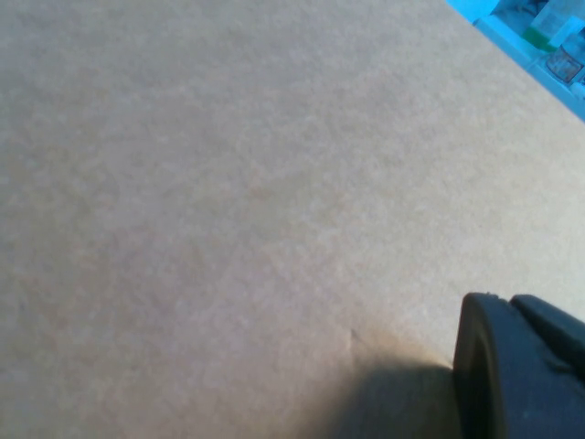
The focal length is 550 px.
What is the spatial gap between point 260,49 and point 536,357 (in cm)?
17.0

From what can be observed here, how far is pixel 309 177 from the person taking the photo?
0.617 feet

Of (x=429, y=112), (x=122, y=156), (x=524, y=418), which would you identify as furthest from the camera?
(x=429, y=112)

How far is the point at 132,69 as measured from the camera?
7.56 inches

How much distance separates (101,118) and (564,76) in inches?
41.80

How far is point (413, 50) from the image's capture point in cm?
26.4

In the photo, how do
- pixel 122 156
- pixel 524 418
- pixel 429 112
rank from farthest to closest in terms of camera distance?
pixel 429 112
pixel 122 156
pixel 524 418

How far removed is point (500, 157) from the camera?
0.776 feet

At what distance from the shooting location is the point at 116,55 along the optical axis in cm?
19.4

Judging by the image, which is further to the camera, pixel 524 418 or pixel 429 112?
pixel 429 112

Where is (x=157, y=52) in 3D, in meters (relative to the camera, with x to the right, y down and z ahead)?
(-0.047, -0.063, 0.202)

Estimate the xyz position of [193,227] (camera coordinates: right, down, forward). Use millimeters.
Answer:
(-27, 0, 160)

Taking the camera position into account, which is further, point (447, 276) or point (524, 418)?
point (447, 276)

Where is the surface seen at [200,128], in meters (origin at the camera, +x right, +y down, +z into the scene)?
(-0.029, -0.033, 0.185)

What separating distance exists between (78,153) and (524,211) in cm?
16.5

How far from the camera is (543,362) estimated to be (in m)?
0.086

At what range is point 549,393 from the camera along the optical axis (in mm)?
76

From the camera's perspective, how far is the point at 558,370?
0.084m

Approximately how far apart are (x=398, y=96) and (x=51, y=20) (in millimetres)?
136

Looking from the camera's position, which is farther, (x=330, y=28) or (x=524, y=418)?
(x=330, y=28)

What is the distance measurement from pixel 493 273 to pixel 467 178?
0.045m

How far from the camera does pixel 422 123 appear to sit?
23.0 centimetres
